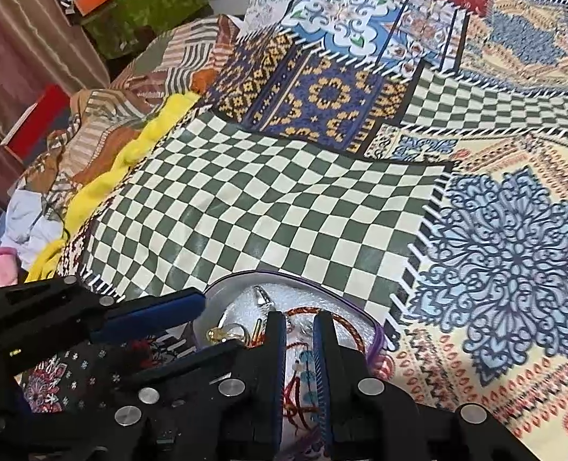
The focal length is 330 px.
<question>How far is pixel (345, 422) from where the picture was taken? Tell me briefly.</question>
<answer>Relative to the camera, pixel (345, 422) sits at a depth of 69mm.</answer>
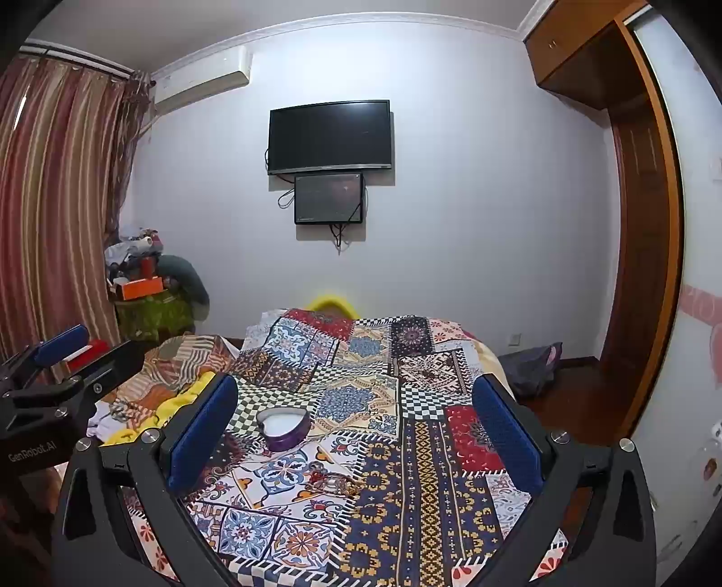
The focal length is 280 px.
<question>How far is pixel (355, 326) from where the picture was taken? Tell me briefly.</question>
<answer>Relative to the camera, pixel (355, 326) sits at a depth of 1054mm.</answer>
